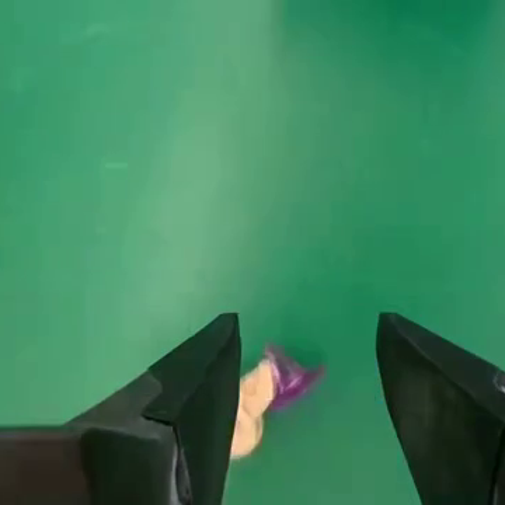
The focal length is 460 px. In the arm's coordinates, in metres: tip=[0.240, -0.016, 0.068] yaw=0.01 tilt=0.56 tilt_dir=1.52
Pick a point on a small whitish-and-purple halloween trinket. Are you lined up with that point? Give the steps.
Small whitish-and-purple halloween trinket: at (270, 389)
Spot straight below the gripper: (290, 342)
Gap right in the image ≈ -0.007 m
Gap up in the image ≈ -0.016 m
Image right, in the arm's axes = (cos(yaw), sin(yaw)) = (cos(0.01), sin(0.01)) = (1.000, 0.010)
Image up, in the arm's axes = (-sin(yaw), cos(yaw)) = (-0.010, 1.000)
Move = gap right × image right + gap up × image up = -0.007 × (1.000, 0.010) + (-0.016) × (-0.010, 1.000) = (-0.007, -0.016) m
New position = tip + move = (0.240, -0.016) + (-0.007, -0.016) = (0.233, -0.032) m
Distance to move = √((-0.007)² + (-0.016)²) = 0.017 m
Lined up (within 0.02 m)? 0.017 < 0.02, so yes
